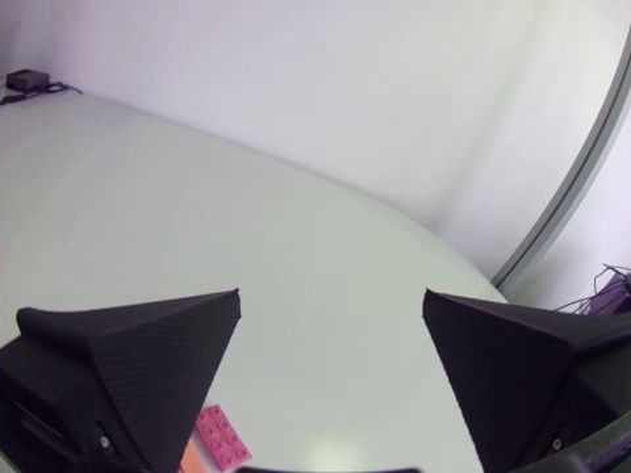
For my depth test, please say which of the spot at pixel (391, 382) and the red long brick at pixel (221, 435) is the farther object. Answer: The spot at pixel (391, 382).
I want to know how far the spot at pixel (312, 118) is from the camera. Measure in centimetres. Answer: 72.3 centimetres.
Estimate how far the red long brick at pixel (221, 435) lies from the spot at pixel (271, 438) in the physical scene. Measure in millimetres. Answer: 55 millimetres.
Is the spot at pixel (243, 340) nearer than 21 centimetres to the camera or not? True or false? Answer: False.
